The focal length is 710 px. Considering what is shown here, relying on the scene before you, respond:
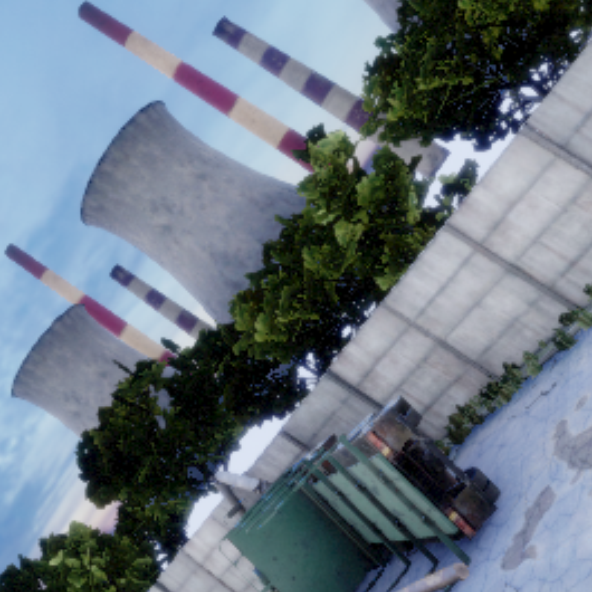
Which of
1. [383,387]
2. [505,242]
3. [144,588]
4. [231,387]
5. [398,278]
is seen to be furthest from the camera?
[144,588]

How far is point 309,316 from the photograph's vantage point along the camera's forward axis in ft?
72.8

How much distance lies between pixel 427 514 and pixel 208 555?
50.0ft

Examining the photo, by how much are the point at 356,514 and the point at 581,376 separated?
5.76 m

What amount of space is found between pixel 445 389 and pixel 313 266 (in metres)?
4.92

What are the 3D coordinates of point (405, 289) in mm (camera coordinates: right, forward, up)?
(2653, 19185, 138)

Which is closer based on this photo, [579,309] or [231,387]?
[579,309]

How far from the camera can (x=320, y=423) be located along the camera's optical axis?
72.5ft

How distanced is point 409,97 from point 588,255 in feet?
20.2

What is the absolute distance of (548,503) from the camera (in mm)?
13323

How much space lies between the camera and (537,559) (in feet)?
40.6

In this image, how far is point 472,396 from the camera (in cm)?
2014

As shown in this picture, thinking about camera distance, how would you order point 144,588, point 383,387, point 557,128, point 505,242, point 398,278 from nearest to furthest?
point 557,128 → point 505,242 → point 398,278 → point 383,387 → point 144,588

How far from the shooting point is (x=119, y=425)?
93.2ft

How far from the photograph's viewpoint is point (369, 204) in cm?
2015

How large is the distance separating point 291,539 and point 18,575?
96.2 feet

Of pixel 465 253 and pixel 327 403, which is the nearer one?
pixel 465 253

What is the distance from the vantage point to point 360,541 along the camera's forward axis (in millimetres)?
18370

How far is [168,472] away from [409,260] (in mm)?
15586

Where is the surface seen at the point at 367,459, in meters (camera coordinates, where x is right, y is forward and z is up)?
(1.31, 14.67, -3.29)

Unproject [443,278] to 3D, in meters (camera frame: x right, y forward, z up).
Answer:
(3.50, 18.73, 0.41)

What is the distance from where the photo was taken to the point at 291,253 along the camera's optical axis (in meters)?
24.6

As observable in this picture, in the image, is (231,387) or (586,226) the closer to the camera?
(586,226)
